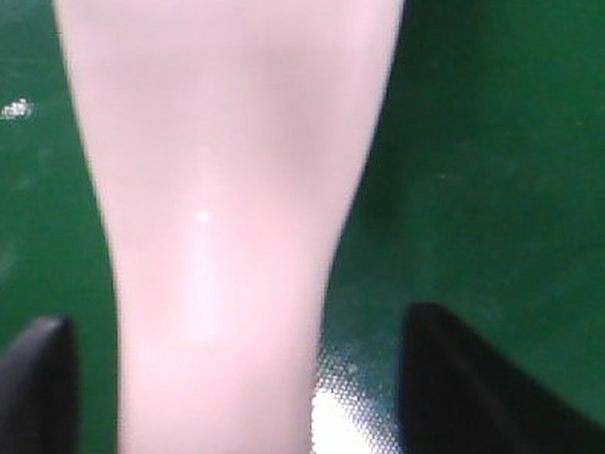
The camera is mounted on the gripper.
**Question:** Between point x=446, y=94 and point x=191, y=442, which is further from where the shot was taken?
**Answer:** Point x=446, y=94.

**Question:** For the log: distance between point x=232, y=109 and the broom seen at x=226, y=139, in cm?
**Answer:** Approx. 0.4 centimeters.

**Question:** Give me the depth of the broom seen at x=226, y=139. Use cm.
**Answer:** Approx. 8.6 centimeters.

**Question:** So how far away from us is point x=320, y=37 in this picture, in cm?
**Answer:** Approx. 8.4 centimeters.

